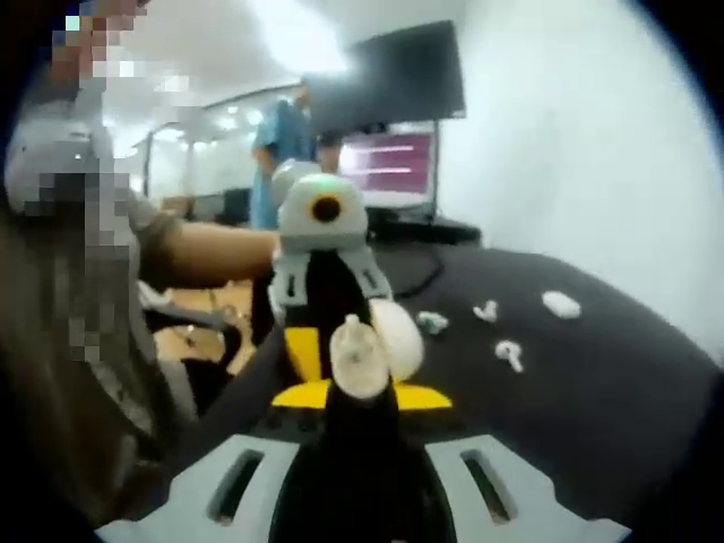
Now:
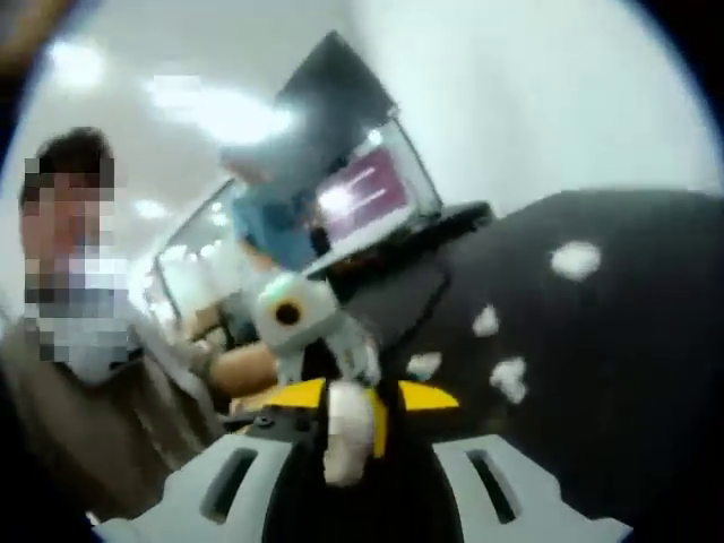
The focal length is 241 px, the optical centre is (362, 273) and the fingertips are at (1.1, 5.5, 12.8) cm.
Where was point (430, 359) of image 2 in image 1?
[439, 318]
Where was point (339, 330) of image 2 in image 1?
[360, 251]
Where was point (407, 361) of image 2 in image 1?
[416, 311]
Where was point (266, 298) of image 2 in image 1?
[309, 182]
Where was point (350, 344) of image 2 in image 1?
[370, 267]
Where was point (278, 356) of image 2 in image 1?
[282, 248]
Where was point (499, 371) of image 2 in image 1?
[504, 345]
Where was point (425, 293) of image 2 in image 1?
[424, 270]
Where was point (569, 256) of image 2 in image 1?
[557, 299]
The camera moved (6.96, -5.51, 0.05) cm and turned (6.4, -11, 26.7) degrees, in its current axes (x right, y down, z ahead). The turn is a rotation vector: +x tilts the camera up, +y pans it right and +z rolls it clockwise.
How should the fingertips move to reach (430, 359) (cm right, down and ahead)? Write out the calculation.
In image 1: (439, 318)
Lens distortion: small
With the camera's turn undone = (439, 318) rotated by (-6.4, 11, -26.7) degrees = (515, 295)
Parallax in x = 515 − 430 = 85 px
Pixels from centre = 515 − 362 = 153 px
Depth = (focal length × move right − pixels from centre × move ahead) ÷ parallax = (241 × 6.96 − 153 × 0.05) ÷ 85 = (1677.36 − 7.65) ÷ 85 = 1669.71 ÷ 85 = 19.6 cm
Right of the camera ≈ 5.9 cm
Down from the camera ≈ 7.6 cm
From the fingertips = (right, down, depth) − fingertips = (5.9, 7.6, 19.6) − (1.1, 5.5, 12.8) = (4.8, 2.1, 6.8) cm
Between the fingers? no
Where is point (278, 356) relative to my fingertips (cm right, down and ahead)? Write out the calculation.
In image 1: (282, 248)
Lens distortion: too large to triangulate
Depth ≈ 22.1 cm
Right of the camera ≈ -8.4 cm
Down from the camera ≈ 8.4 cm
From the fingertips = (right, down, depth) − fingertips = (-8.4, 8.4, 22.1) − (1.1, 5.5, 12.8) = (-9.5, 2.9, 9.3) cm
Between the fingers? no
